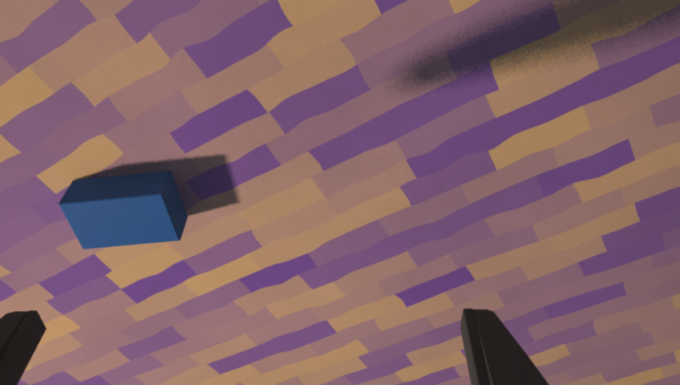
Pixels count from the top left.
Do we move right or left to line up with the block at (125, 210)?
left
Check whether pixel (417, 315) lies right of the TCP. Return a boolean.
true
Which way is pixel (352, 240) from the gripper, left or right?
right
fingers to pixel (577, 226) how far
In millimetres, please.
125 mm
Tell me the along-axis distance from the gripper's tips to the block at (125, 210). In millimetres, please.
48 mm
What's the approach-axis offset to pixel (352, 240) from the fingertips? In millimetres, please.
62 mm
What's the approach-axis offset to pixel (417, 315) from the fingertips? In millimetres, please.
62 mm
